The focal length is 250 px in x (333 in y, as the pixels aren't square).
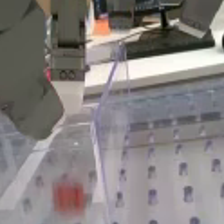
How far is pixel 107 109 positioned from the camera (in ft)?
0.546

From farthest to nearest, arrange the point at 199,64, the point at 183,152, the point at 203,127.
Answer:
the point at 199,64
the point at 203,127
the point at 183,152

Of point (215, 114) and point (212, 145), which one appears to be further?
point (215, 114)

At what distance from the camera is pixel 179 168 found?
7.72 inches

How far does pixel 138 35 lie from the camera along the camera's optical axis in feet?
3.545

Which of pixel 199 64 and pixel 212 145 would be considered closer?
pixel 212 145

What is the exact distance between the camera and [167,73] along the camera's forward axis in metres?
0.620

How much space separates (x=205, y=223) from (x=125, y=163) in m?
0.080

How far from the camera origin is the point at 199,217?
154mm

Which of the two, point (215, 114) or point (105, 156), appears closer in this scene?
point (105, 156)

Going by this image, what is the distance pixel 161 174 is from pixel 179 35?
73.8cm

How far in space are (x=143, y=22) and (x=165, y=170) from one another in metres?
1.183

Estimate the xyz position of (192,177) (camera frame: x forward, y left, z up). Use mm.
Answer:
(185, -59, -36)

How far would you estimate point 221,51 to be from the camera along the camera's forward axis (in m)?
0.671

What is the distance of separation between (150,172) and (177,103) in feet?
0.383

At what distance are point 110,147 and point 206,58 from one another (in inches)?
21.66

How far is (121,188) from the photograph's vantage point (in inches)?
7.42

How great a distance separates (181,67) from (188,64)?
0.028 meters

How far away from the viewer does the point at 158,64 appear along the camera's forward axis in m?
0.695

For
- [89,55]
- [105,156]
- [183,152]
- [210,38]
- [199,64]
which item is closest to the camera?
[105,156]

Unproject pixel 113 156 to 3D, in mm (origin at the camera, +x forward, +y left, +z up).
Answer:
(178, -1, -24)

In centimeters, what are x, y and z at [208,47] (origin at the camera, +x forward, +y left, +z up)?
(72.5, -28.2, 14.2)

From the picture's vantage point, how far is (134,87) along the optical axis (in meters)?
0.638
